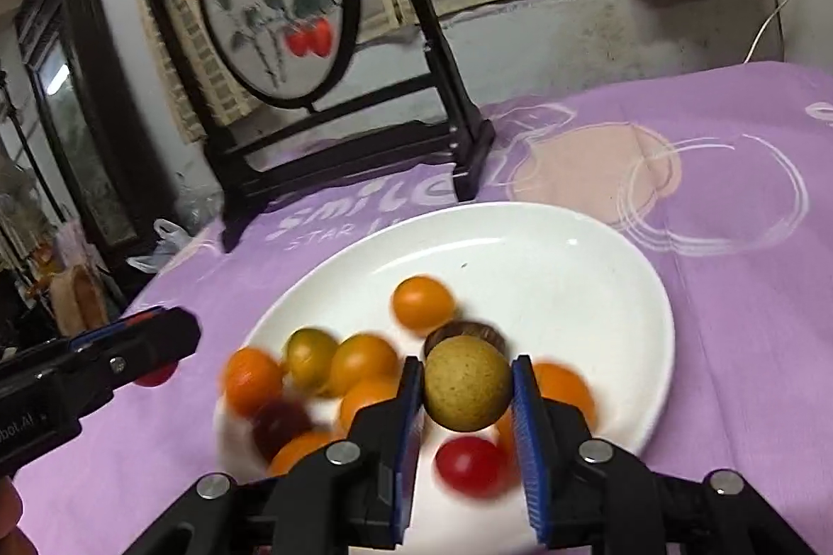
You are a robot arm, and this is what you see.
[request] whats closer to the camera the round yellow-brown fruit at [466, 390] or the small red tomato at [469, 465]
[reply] The round yellow-brown fruit.
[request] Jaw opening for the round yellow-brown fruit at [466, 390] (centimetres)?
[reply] 2.3 centimetres.
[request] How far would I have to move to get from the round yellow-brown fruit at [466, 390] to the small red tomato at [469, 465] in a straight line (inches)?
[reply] 2.6 inches.
